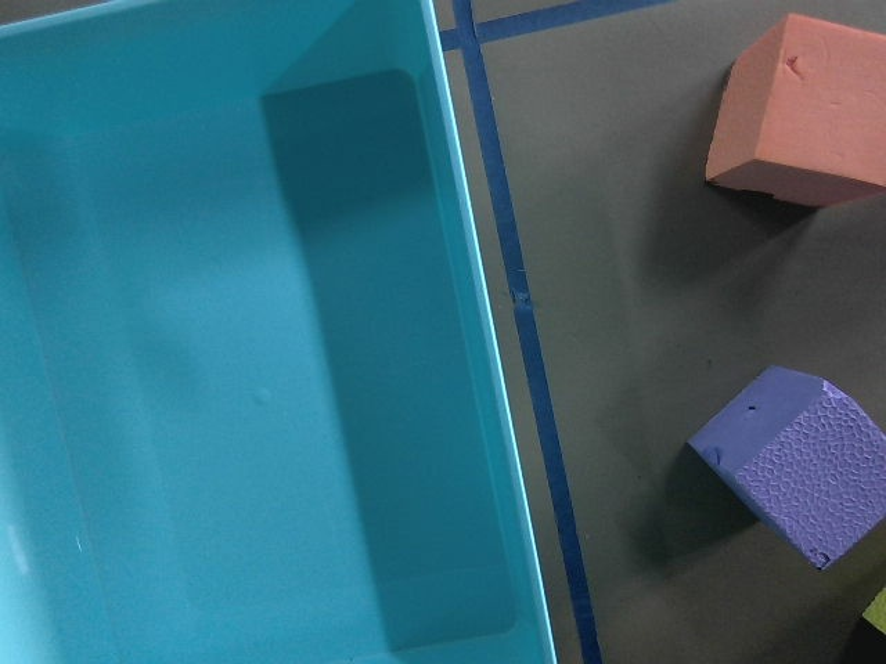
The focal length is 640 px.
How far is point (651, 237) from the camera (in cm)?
32.9
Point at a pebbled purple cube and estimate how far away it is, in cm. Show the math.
Pixel: (792, 443)
Edges: (753, 510), (860, 409)
Size in the image = √((860 - 753)² + (510 - 409)²) = 147 px
Physical size ≈ 6.4 cm
Depth = focal length × physical size / size in the image = 640 × 6.4 / 147 = 27.9 cm
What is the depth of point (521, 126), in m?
0.33
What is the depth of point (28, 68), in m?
0.25
